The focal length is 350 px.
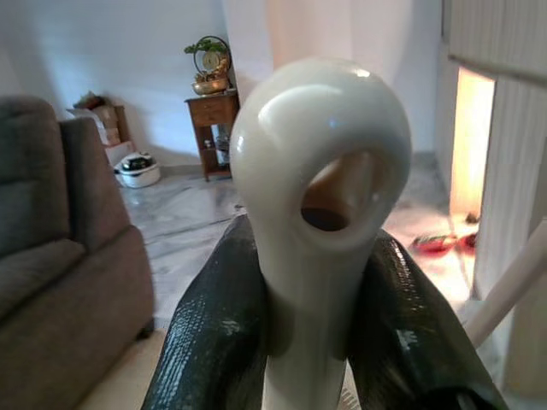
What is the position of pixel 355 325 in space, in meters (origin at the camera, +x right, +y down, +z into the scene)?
(0.017, 0.027, 0.076)

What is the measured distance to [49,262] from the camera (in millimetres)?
868

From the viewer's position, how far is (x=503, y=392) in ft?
2.978

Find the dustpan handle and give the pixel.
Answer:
[319,196]

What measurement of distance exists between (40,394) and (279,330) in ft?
3.499

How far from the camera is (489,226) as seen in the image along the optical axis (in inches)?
41.56

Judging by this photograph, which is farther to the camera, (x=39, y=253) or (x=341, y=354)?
(x=39, y=253)

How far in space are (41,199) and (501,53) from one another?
1284 mm

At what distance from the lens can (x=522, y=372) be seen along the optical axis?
2.831 ft

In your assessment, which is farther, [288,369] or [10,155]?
[10,155]

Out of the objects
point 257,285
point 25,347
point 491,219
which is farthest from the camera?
point 491,219

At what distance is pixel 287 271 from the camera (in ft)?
0.203

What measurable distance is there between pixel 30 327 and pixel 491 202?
1281mm

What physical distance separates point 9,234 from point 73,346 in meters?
0.333

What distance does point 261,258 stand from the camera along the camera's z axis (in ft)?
0.212

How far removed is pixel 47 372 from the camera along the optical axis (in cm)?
85.6

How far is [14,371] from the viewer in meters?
0.796

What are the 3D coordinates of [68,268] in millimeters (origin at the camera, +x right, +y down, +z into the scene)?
(-555, 174, 916)
